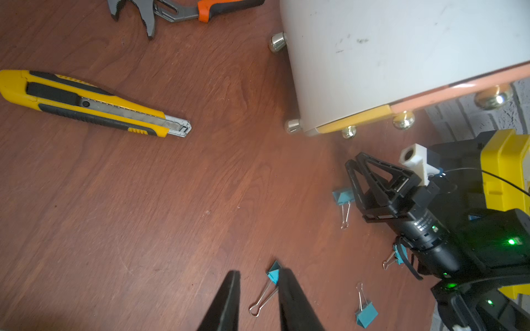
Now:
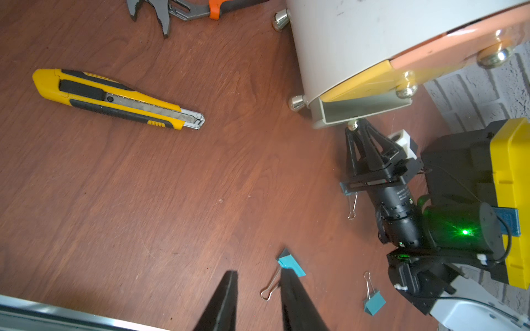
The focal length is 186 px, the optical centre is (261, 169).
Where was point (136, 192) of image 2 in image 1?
[114, 204]
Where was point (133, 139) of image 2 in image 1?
[112, 147]
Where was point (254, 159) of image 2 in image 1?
[244, 168]
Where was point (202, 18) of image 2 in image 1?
[190, 21]
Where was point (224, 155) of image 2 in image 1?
[212, 164]
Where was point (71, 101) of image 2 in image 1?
[40, 105]
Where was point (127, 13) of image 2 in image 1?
[108, 12]
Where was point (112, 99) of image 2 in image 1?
[88, 104]
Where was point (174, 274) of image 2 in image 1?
[155, 292]
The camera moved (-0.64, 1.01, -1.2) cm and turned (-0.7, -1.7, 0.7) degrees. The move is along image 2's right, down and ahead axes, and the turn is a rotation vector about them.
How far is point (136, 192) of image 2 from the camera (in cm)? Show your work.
Match in image 1: (114, 204)
Lens distortion: small
Corrected for the turn = (114, 204) rotated by (0.7, 1.7, -0.7) degrees = (123, 203)
Shift in x = 123 − 136 = -13 px
Pixels from centre = 123 − 261 = -138 px
Depth = (focal length × move right − pixels from centre × move ahead) ÷ shift = (186 × (-0.64) − (-138) × (-1.2)) ÷ (-13) = (-119.04 − 165.6) ÷ (-13) = -284.64 ÷ (-13) = 21.9 cm
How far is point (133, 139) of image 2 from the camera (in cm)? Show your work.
Match in image 1: (112, 147)
Lens distortion: small
Corrected for the turn = (112, 147) rotated by (0.7, 1.7, -0.7) degrees = (120, 147)
Shift in x = 120 − 133 = -13 px
Pixels from centre = 120 − 261 = -141 px
Depth = (focal length × move right − pixels from centre × move ahead) ÷ shift = (186 × (-0.64) − (-141) × (-1.2)) ÷ (-13) = (-119.04 − 169.2) ÷ (-13) = -288.24 ÷ (-13) = 22.2 cm
